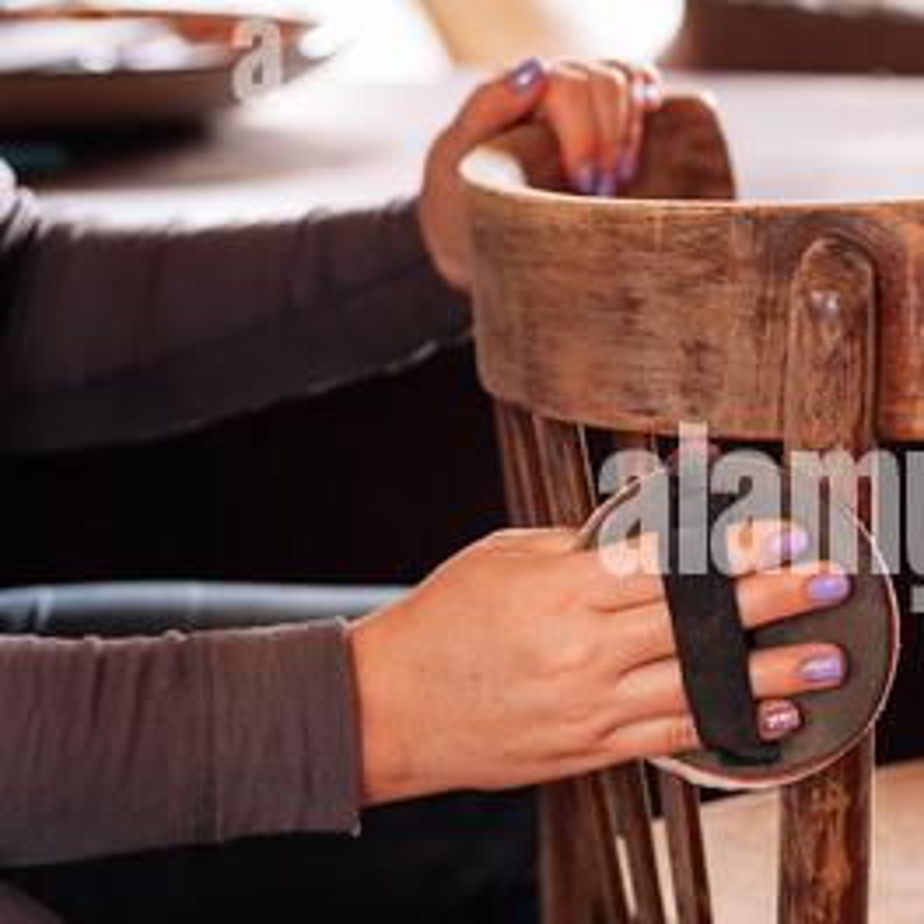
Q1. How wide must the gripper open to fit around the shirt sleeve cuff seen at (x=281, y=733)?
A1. 0.09m

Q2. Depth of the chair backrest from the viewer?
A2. 1.61m

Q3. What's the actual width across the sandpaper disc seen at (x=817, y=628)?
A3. 0.13m

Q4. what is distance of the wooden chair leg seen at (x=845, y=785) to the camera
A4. 1.68m

